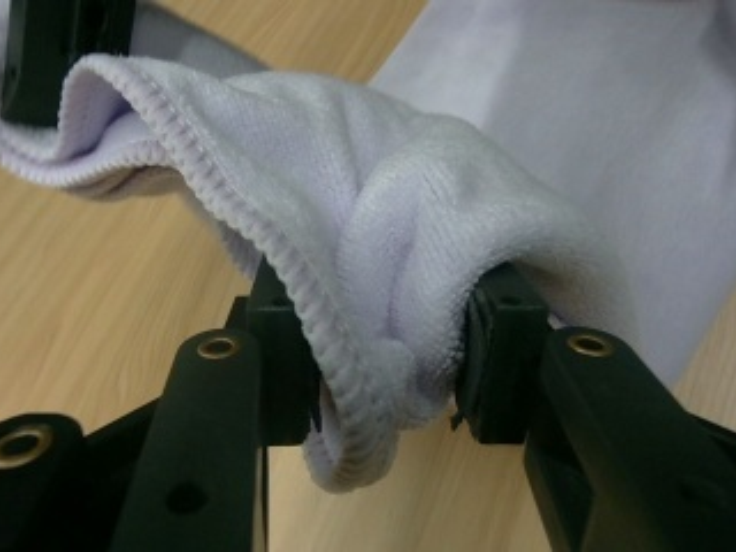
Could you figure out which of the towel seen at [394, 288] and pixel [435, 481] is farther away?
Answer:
Pixel [435, 481]
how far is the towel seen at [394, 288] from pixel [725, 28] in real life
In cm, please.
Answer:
23.9 centimeters
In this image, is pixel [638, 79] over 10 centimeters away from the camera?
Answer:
Yes
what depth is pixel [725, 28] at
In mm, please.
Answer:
231 millimeters
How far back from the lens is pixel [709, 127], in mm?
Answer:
214 millimeters
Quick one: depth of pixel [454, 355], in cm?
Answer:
8.8 centimeters
